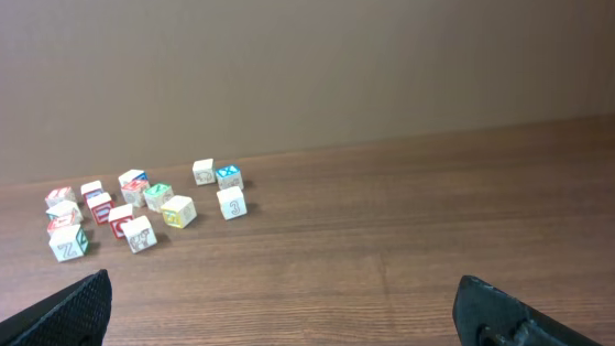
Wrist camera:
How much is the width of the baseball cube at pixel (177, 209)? The real-world width of the baseball cube at pixel (177, 209) is close to 4.5 centimetres.
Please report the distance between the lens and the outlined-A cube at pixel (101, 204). In camera coordinates, the outlined-A cube at pixel (101, 204) has a depth of 50.0 centimetres.
